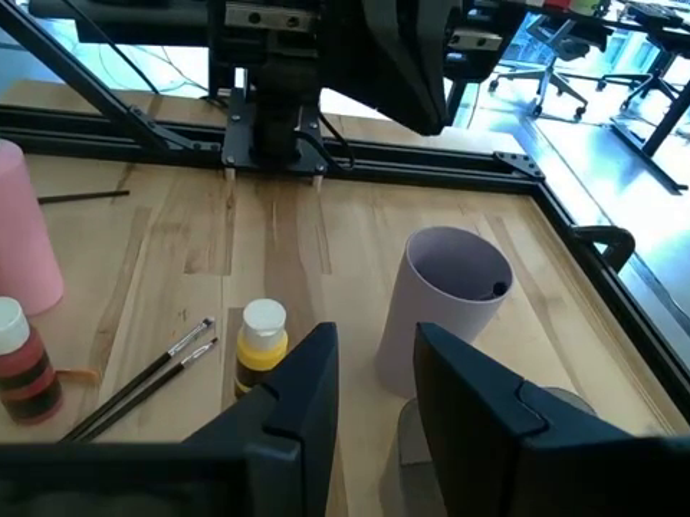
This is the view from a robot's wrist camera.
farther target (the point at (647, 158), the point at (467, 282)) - the point at (647, 158)
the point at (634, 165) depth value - 2.9 m
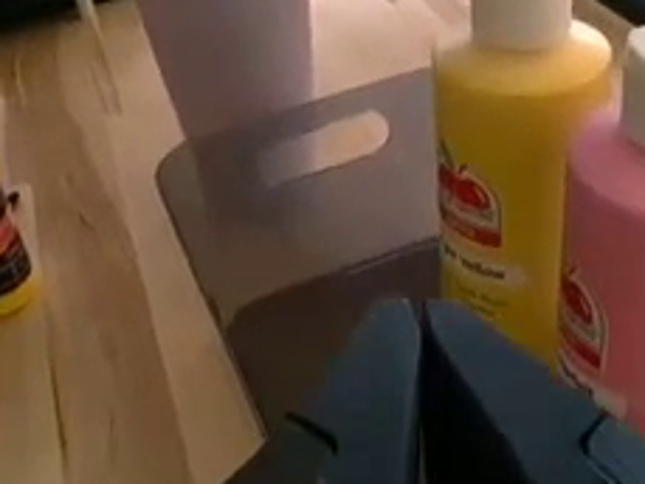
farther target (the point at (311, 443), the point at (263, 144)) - the point at (263, 144)
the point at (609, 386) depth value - 0.2 m
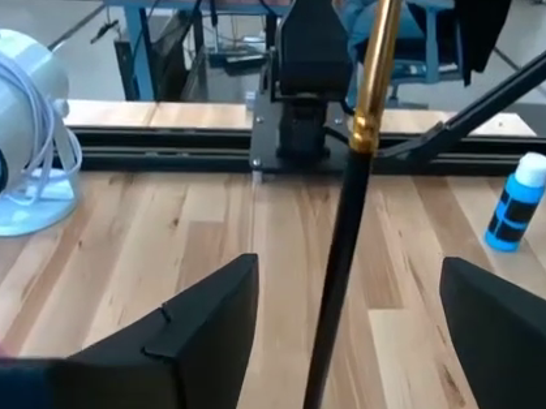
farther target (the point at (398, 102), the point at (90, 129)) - the point at (398, 102)
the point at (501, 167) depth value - 0.5 m
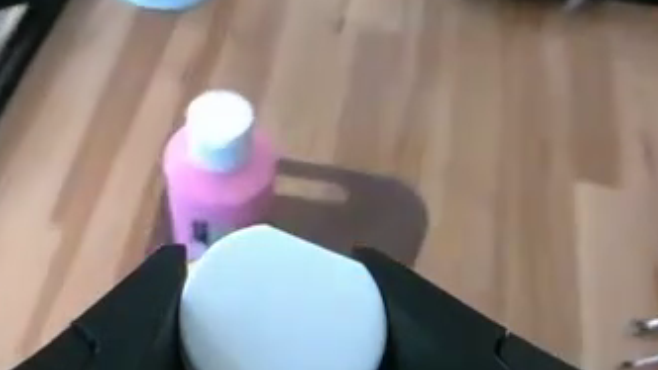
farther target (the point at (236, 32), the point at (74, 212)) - the point at (236, 32)
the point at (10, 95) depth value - 0.5 m
